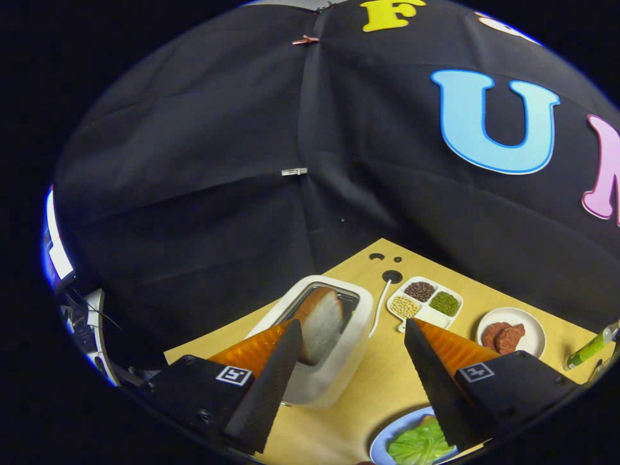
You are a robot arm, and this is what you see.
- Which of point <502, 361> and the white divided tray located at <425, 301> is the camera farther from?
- Checking point <502, 361> against the white divided tray located at <425, 301>, the farther from the camera turns out to be the white divided tray located at <425, 301>.
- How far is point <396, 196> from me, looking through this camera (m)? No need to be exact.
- Point <396, 196> lies at roughly 0.62 meters from the camera.
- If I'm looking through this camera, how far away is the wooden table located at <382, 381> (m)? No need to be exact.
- The range from the camera to the wooden table located at <382, 381> is 0.26 meters.
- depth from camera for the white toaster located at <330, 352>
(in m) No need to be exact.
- The depth at the white toaster located at <330, 352> is 0.20 meters.
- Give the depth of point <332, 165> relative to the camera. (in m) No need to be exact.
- The range from the camera to point <332, 165> is 0.76 meters.
